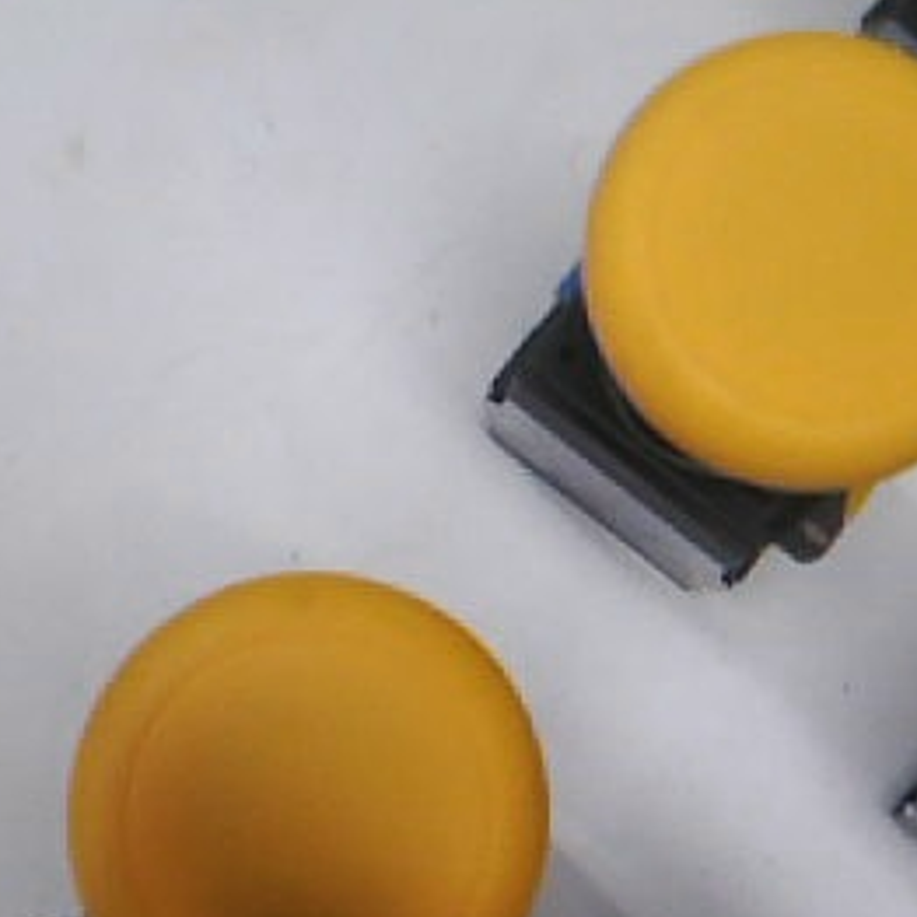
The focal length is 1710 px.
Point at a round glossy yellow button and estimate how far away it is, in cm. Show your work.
Position in the image: (810, 253)
Endpoints: (810, 33), (810, 488)
Size in the image = 488 − 33 = 455 px
Real size ≈ 3.8 cm
Depth = focal length × real size / size in the image = 1710 × 3.8 / 455 = 14.3 cm
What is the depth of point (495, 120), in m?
0.218
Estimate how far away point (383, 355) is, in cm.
21.4
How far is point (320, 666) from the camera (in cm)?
13.6
